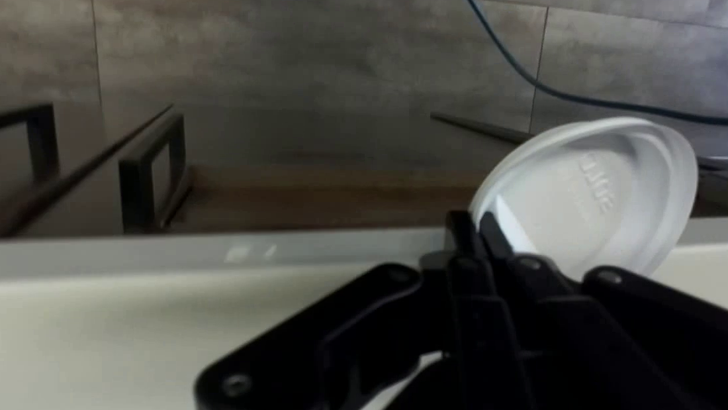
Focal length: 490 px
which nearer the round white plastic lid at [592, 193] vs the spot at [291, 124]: The round white plastic lid at [592, 193]
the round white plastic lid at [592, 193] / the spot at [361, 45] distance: 34.8 inches
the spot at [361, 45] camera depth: 39.1 inches
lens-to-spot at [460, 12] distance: 39.9 inches
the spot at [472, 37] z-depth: 40.7 inches
